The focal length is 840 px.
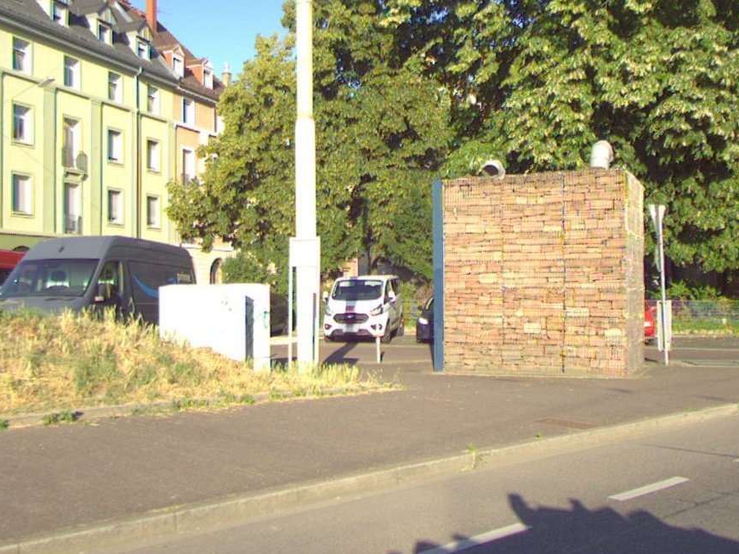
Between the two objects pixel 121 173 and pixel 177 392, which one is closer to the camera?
pixel 177 392

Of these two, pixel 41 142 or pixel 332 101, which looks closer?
pixel 332 101

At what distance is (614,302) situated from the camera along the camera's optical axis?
48.9ft

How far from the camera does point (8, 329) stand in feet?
31.8

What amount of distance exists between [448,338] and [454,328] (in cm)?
22

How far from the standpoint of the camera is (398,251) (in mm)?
30328

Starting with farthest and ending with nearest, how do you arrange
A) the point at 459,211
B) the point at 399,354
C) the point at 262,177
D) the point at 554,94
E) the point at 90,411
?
1. the point at 262,177
2. the point at 554,94
3. the point at 399,354
4. the point at 459,211
5. the point at 90,411

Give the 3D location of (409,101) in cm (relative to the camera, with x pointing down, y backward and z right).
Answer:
(-622, -3116, 141)

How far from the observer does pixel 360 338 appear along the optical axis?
2615 cm

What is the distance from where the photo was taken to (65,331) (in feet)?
33.3

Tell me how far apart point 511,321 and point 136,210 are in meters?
36.2

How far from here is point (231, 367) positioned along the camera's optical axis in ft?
36.5

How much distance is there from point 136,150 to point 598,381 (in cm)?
3966

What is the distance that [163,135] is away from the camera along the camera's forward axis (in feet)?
166

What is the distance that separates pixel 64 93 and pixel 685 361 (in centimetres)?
3472

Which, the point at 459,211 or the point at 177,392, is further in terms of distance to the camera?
the point at 459,211

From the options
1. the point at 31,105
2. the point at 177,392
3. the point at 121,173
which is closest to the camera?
the point at 177,392

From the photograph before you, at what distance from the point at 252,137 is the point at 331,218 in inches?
273

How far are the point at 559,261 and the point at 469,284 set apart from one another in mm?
1680

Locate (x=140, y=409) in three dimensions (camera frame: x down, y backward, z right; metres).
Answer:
(1.35, -8.78, -2.43)

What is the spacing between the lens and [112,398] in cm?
885

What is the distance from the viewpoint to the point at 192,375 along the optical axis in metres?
10.2

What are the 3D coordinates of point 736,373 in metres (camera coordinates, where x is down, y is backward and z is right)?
(1.53, -14.38, 5.99)
